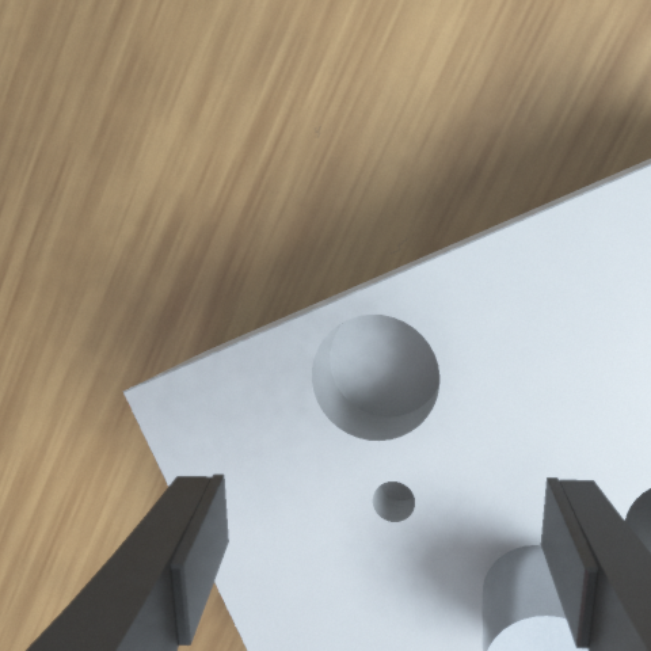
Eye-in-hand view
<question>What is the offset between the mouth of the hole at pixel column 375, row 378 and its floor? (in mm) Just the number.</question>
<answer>25</answer>
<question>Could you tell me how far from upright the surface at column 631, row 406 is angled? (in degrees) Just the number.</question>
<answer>90</answer>
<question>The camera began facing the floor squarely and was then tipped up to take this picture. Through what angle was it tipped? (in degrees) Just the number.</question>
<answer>15</answer>
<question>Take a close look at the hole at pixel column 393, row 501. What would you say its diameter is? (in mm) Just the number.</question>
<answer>13</answer>
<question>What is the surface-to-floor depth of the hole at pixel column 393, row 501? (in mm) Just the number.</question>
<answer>16</answer>
